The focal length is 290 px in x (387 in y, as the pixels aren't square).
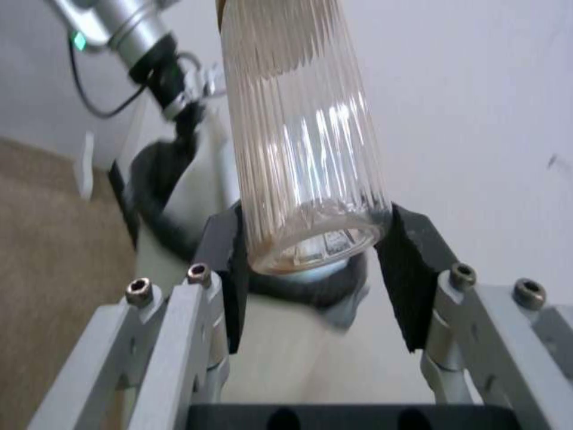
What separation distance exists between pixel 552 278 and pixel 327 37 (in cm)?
40.5

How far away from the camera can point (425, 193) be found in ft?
1.458

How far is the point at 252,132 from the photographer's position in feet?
0.355

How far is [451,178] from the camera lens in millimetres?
425

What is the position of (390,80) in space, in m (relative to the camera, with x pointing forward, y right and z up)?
(0.494, 0.177, 0.173)

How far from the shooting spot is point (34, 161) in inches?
32.99

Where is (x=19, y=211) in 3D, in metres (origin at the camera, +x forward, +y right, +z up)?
(0.703, -0.643, 0.008)

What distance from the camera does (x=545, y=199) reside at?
1.189 ft

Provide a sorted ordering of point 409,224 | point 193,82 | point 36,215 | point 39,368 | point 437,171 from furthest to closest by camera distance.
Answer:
point 36,215 → point 39,368 → point 437,171 → point 193,82 → point 409,224

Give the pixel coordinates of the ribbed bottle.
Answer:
(298,131)

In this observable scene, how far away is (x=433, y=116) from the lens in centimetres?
44.9

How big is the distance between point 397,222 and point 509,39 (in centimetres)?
43.8

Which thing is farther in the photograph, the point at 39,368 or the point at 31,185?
the point at 31,185

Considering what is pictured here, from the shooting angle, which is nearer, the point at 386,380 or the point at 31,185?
the point at 386,380

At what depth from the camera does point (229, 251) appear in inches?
3.74

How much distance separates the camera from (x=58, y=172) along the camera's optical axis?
878 mm

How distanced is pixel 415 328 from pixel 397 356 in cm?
39.3

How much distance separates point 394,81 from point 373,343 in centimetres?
32.7
